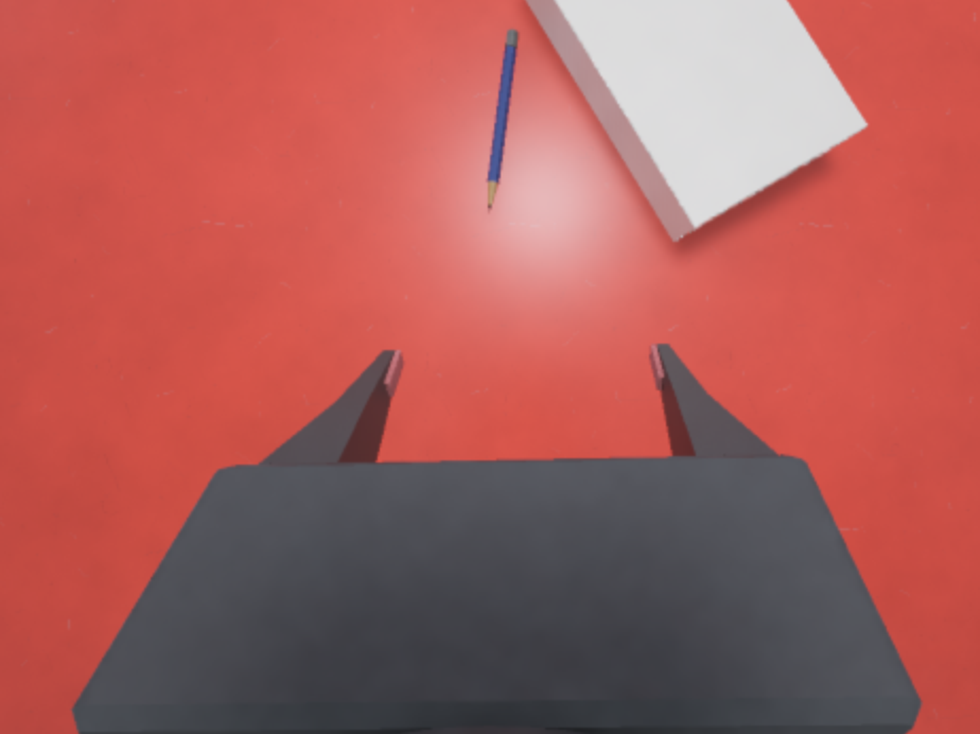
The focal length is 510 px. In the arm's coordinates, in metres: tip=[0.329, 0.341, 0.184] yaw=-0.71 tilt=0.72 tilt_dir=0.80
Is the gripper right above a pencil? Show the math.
Pencil: at (501, 113)
Where the gripper would land if lowered straight down: (527, 347)
Gap right in the picture ~ -0.016 m
Gap up in the picture ~ 0.163 m
Picture right, in the arm's axes = (cos(yaw), sin(yaw)) = (cos(-0.71), sin(-0.71)) = (0.758, -0.652)
Picture up, in the arm's axes = (-sin(yaw), cos(yaw)) = (0.652, 0.758)
Move = gap right * picture right + gap up * picture up = -0.016 * (0.758, -0.652) + 0.163 * (0.652, 0.758) = (0.094, 0.134) m
Target = tip + move = (0.329, 0.341) + (0.094, 0.134) = (0.423, 0.475) m
Length of the move = sqrt(0.094**2 + 0.134**2) = 0.164 m
Lined up (within 0.02 m)? 0.164 >= 0.02, so no
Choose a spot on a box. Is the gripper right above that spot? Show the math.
Box: at (684, 45)
Where the gripper would land if lowered straight down: (527, 347)
Gap right in the picture ~ 0.101 m
Gap up in the picture ~ 0.189 m
Picture right, in the arm's axes = (cos(yaw), sin(yaw)) = (cos(-0.71), sin(-0.71)) = (0.758, -0.652)
Picture up, in the arm's axes = (-sin(yaw), cos(yaw)) = (0.652, 0.758)
Move = gap right * picture right + gap up * picture up = 0.101 * (0.758, -0.652) + 0.189 * (0.652, 0.758) = (0.200, 0.077) m
Target = tip + move = (0.329, 0.341) + (0.200, 0.077) = (0.529, 0.418) m
Length of the move = sqrt(0.200**2 + 0.077**2) = 0.214 m
Lined up (within 0.02 m)? 0.214 >= 0.02, so no
